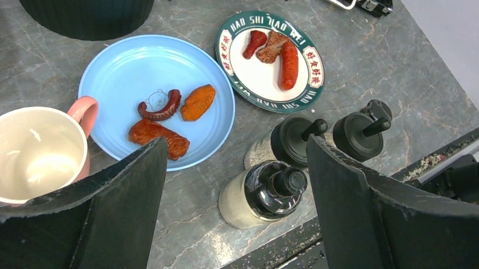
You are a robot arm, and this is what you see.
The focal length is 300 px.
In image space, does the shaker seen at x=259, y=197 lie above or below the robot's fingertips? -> below
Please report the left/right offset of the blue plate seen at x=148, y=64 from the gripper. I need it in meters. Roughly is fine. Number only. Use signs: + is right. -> -0.13
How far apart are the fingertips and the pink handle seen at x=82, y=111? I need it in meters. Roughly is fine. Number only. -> 0.20
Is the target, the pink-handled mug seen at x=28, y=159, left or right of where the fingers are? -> left
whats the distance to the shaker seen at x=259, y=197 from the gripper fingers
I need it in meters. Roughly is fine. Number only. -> 0.16
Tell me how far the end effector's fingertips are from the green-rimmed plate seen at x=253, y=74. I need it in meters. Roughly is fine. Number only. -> 0.34
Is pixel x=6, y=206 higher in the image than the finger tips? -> no
